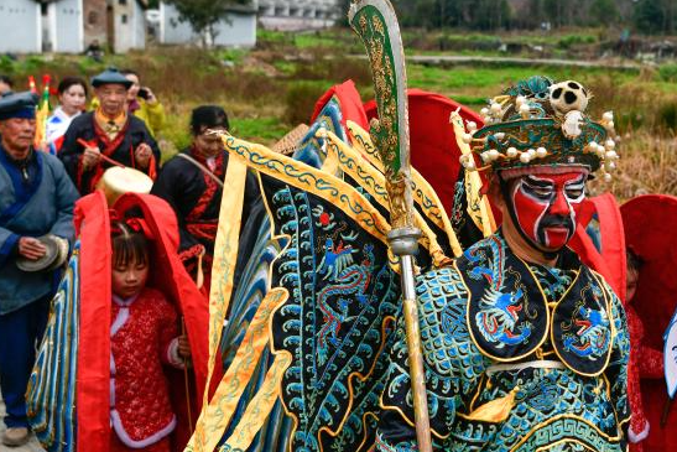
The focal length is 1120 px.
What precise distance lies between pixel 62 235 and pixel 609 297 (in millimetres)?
4101

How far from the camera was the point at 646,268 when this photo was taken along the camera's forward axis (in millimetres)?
4261

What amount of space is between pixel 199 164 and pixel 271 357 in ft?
10.4

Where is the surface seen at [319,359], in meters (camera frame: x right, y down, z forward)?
(-0.05, 0.40, 3.34)

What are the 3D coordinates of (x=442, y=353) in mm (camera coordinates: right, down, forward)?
(241, 296, 2579)

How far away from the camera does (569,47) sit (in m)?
59.4

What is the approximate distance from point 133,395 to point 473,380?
80.7 inches

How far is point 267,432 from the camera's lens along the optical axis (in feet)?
11.3

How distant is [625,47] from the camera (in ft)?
186

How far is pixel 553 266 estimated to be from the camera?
2.70 meters

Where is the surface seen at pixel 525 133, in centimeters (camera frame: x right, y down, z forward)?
(44, -22, 260)

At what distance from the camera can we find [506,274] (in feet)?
8.66

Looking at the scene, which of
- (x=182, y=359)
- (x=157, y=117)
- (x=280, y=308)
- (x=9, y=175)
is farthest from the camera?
(x=157, y=117)

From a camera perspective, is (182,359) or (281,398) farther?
(182,359)

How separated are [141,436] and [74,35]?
155ft

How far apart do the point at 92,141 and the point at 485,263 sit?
17.2 ft

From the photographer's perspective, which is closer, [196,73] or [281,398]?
[281,398]

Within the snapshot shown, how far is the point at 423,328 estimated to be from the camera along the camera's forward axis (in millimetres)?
2622

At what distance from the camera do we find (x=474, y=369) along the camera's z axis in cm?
258

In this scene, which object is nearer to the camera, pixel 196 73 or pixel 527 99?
pixel 527 99

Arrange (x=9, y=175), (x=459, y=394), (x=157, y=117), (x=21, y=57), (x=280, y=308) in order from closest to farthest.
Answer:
(x=459, y=394), (x=280, y=308), (x=9, y=175), (x=157, y=117), (x=21, y=57)

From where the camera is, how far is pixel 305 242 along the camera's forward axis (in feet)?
10.9

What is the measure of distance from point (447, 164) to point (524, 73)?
3881 cm
